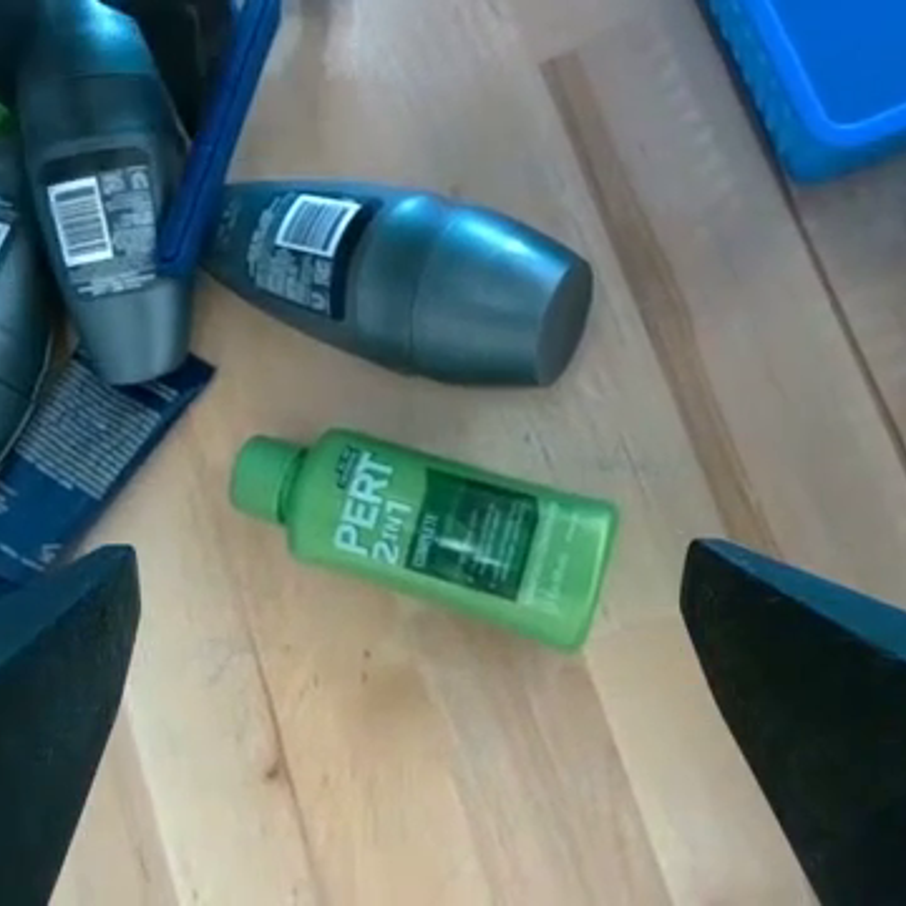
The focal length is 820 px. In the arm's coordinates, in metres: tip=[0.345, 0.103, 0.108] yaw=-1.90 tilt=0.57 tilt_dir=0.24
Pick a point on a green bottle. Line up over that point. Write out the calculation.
Green bottle: at (484, 542)
Where the gripper would land: (523, 569)
Error right in the image ≈ -0.009 m
Error up in the image ≈ 0.007 m
Image right, in the arm's axes = (cos(yaw), sin(yaw)) = (cos(-1.90), sin(-1.90)) = (-0.323, -0.946)
Image up, in the arm's axes = (-sin(yaw), cos(yaw)) = (0.946, -0.323)
Move = error right × image right + error up × image up = -0.009 × (-0.323, -0.946) + 0.007 × (0.946, -0.323) = (0.010, 0.006) m
New position = tip + move = (0.345, 0.103) + (0.010, 0.006) = (0.355, 0.109) m
Distance to move = √(0.010² + 0.006²) = 0.012 m
Already lined up (within 0.02 m)? 0.012 < 0.02, so yes
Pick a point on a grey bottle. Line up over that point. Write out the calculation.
Grey bottle: at (403, 275)
Where the gripper would land: (523, 569)
Error right in the image ≈ -0.024 m
Error up in the image ≈ 0.069 m
Image right, in the arm's axes = (cos(yaw), sin(yaw)) = (cos(-1.90), sin(-1.90)) = (-0.323, -0.946)
Image up, in the arm's axes = (-sin(yaw), cos(yaw)) = (0.946, -0.323)
Move = error right × image right + error up × image up = -0.024 × (-0.323, -0.946) + 0.069 × (0.946, -0.323) = (0.073, 0.000) m
New position = tip + move = (0.345, 0.103) + (0.073, 0.000) = (0.418, 0.103) m
Distance to move = √(0.073² + 0.000²) = 0.073 m
Already lined up (within 0.02 m)? 0.073 ≥ 0.02, so no
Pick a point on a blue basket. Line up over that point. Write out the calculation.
Blue basket: at (864, 71)
Where the gripper would land: (523, 569)
Error right in the image ≈ 0.085 m
Error up in the image ≈ 0.125 m
Image right, in the arm's axes = (cos(yaw), sin(yaw)) = (cos(-1.90), sin(-1.90)) = (-0.323, -0.946)
Image up, in the arm's axes = (-sin(yaw), cos(yaw)) = (0.946, -0.323)
Move = error right × image right + error up × image up = 0.085 × (-0.323, -0.946) + 0.125 × (0.946, -0.323) = (0.091, -0.121) m
New position = tip + move = (0.345, 0.103) + (0.091, -0.121) = (0.436, -0.018) m
Distance to move = √(0.091² + (-0.121)²) = 0.151 m
Already lined up (within 0.02 m)? 0.151 ≥ 0.02, so no
